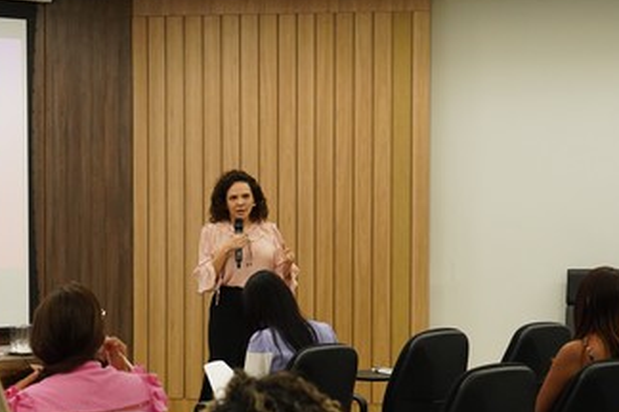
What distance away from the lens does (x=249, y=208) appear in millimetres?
6729

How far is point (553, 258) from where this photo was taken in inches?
327

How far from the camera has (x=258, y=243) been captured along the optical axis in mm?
6766

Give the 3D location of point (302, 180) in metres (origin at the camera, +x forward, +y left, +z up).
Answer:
(8.15, 0.05, 0.17)

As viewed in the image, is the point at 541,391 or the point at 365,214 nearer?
the point at 541,391

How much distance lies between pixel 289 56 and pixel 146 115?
104 cm

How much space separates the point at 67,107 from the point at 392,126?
7.05 ft

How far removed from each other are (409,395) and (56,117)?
3.82m

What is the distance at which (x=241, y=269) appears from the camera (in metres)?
6.71

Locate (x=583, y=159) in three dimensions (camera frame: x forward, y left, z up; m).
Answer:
(8.32, -1.85, 0.31)

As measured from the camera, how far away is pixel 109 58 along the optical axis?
805cm

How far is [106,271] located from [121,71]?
4.42 feet

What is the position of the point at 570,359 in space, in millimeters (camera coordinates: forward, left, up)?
(4448, -948, -561)

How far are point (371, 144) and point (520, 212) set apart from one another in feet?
3.72

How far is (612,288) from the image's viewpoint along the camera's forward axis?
14.6 ft

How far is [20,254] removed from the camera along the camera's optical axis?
306 inches

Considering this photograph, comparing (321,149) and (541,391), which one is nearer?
(541,391)

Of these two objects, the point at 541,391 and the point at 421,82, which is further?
the point at 421,82

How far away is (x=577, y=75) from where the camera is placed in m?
8.32

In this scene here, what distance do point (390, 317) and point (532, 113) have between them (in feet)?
5.52

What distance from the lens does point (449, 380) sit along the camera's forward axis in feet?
16.6
